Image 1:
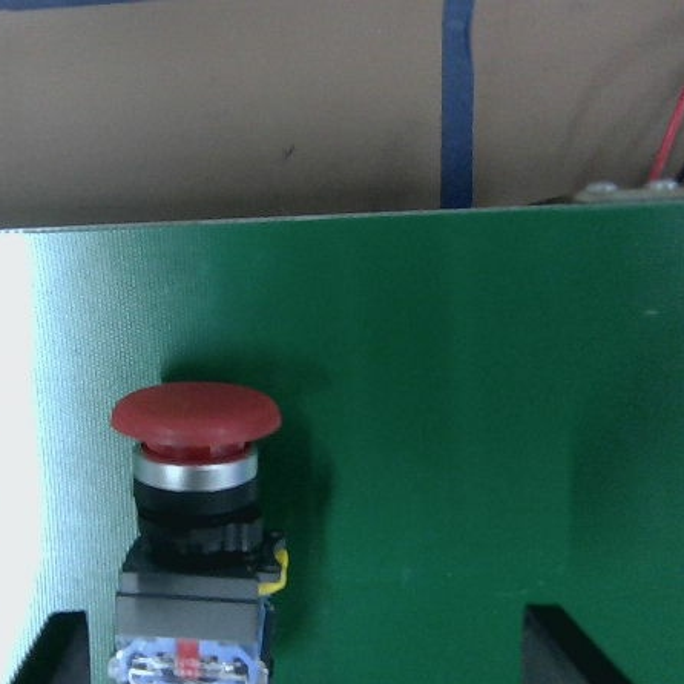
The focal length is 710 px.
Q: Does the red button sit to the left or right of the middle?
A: left
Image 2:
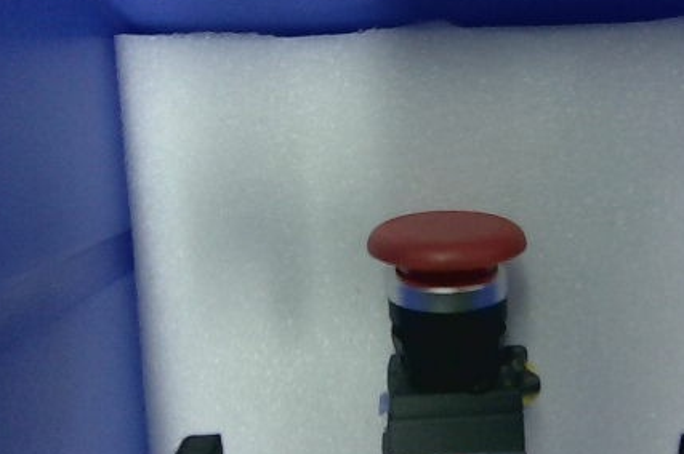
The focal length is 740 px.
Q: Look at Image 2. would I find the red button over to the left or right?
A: right
